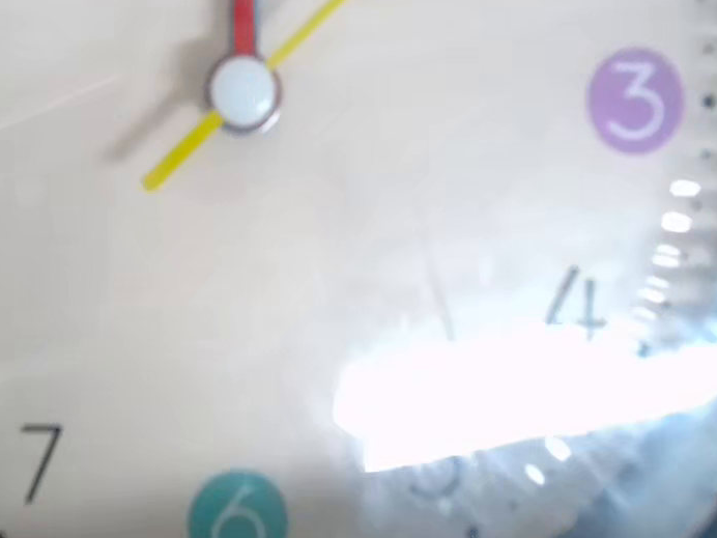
the point at 293,158 depth from viewpoint (centimeters):
7.3
camera range to the point at 331,223 (centimeters):
7.4
camera-to-point at 195,189 distance (centimeters):
7.0
the point at 281,520 distance from viewpoint (centimeters):
7.2
camera depth of the point at 146,232 (centimeters):
7.0
the point at 198,31 depth value (centimeters):
6.9
